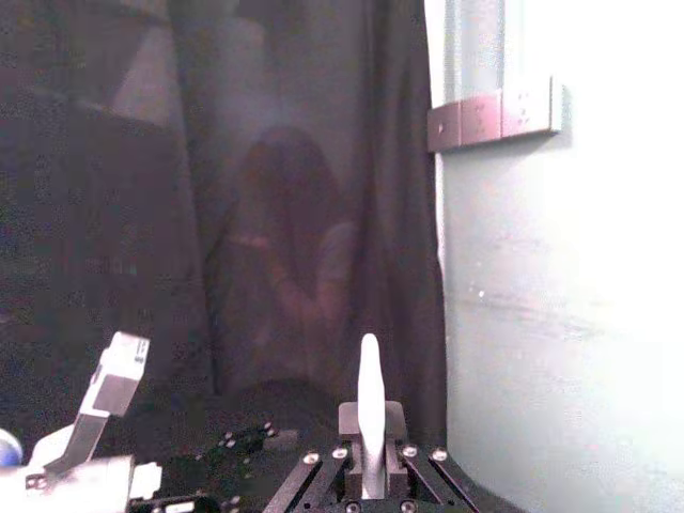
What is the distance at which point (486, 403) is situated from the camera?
874 millimetres

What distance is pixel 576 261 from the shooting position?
0.704m

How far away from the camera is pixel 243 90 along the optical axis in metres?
0.781

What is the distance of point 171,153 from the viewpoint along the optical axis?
2.420ft

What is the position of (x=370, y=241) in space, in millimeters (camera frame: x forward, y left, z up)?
(907, -62, 36)

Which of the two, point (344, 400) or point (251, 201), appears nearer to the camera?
point (251, 201)

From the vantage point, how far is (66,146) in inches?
26.57

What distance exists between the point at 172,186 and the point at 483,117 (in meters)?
0.580

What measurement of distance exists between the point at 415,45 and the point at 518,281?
529 mm

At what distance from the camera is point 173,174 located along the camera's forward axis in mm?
745

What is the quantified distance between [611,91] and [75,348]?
3.175 ft

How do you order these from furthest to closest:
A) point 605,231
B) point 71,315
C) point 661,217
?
1. point 71,315
2. point 605,231
3. point 661,217

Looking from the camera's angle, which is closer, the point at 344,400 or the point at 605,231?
the point at 605,231

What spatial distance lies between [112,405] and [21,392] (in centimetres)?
56.3

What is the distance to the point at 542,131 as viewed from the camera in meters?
0.697

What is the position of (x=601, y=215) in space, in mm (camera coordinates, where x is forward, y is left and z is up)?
(666, -414, 67)

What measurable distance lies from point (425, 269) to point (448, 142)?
0.876ft

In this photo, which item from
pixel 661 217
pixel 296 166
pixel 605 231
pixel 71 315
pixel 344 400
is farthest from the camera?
pixel 344 400

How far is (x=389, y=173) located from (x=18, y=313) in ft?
2.348

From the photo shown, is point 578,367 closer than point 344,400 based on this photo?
Yes

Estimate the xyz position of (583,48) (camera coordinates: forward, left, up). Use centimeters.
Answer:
(66.4, -38.5, 33.3)

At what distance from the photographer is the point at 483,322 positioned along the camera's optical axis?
0.865m

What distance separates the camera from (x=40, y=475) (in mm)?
308
